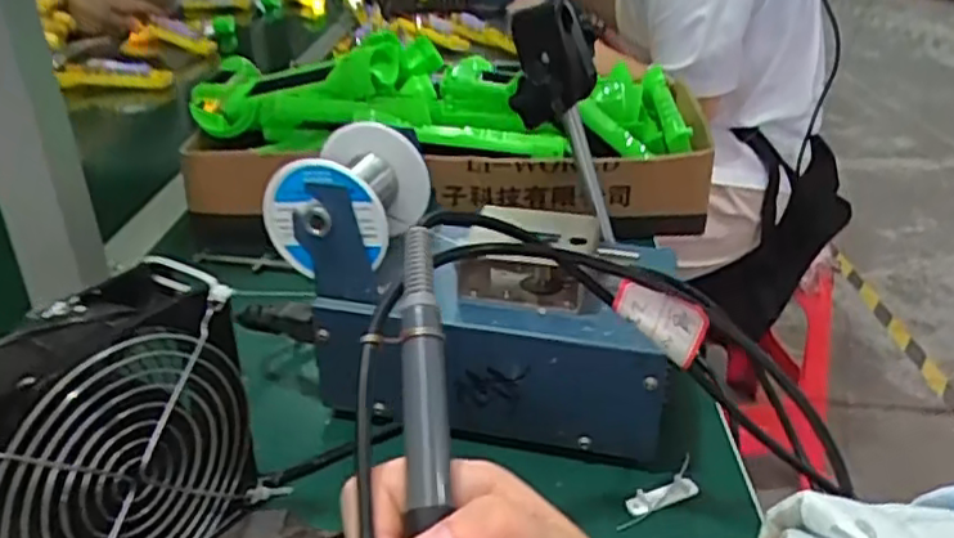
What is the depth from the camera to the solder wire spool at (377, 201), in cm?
42.6
